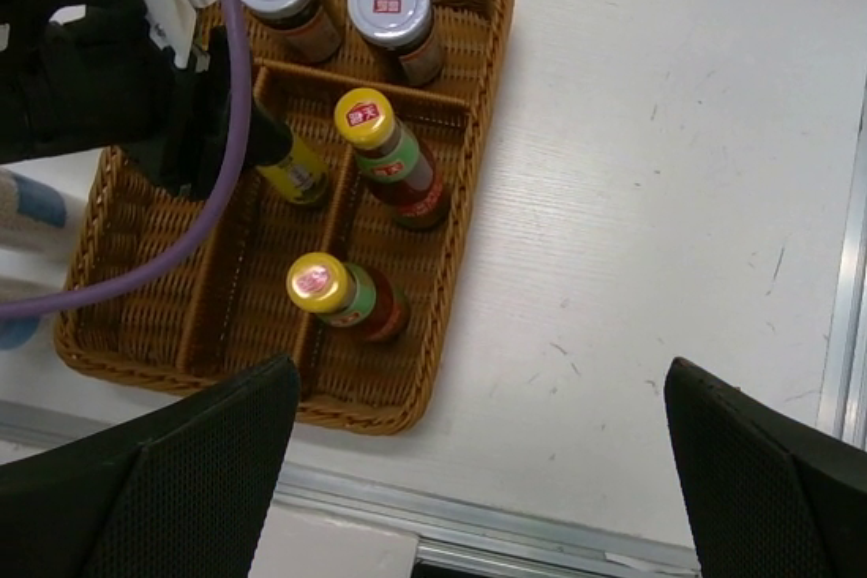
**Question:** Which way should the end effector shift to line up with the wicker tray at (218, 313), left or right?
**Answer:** left

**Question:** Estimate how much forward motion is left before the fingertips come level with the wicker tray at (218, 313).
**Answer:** ~0.228 meters

